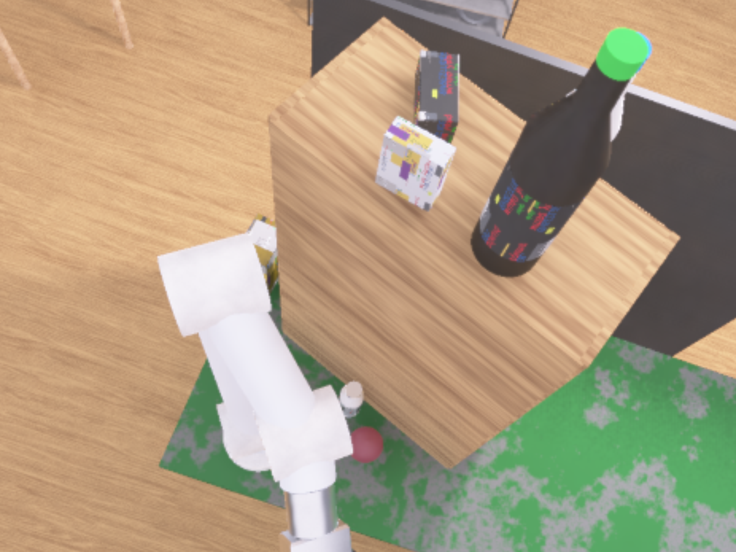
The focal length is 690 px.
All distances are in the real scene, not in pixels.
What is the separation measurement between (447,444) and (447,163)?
0.67m

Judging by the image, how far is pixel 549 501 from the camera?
131.5 centimetres

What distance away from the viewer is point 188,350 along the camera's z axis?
220.5 cm

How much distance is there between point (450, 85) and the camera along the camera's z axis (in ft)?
2.50

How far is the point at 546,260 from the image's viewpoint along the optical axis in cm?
73.2

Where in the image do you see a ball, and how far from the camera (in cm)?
[366,444], 126.5 cm

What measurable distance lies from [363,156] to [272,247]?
1.925ft

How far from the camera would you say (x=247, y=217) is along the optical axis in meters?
2.41

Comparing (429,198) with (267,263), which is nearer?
(429,198)

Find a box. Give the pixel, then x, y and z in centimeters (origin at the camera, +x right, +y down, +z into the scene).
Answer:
[436,94], at (7.4, -19.5, 75.4)

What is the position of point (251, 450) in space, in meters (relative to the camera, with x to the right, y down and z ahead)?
(-0.194, 0.294, 1.169)

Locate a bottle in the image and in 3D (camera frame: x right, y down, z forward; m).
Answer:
[555, 163], at (0.148, -0.089, 0.541)

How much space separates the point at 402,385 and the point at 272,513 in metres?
1.09

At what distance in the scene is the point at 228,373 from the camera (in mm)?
969

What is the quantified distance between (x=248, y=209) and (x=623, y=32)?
204.5 centimetres

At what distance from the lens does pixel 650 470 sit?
4.454ft

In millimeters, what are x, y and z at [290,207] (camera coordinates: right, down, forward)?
(-100, -88, 908)

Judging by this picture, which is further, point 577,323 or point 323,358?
point 323,358

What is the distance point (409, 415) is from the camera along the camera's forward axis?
123.5 centimetres
